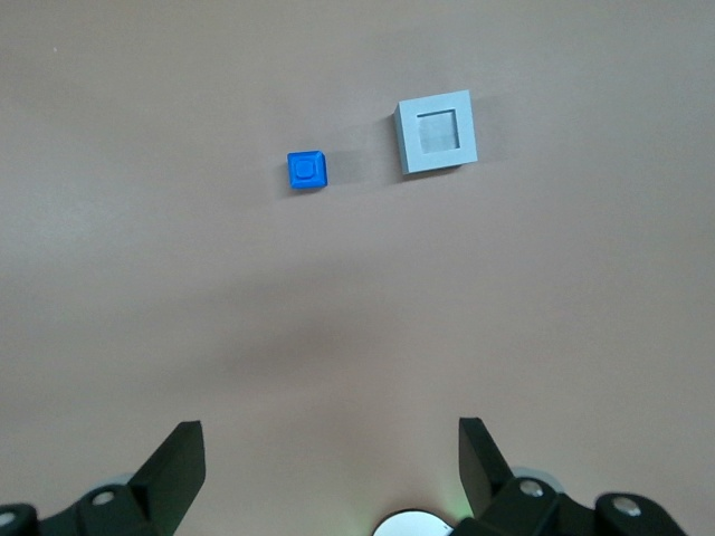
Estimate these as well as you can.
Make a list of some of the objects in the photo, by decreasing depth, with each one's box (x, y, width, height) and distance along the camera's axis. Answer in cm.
light blue square block: [394, 90, 84, 84]; 55.7 cm
small blue cube: [287, 151, 40, 39]; 55.4 cm

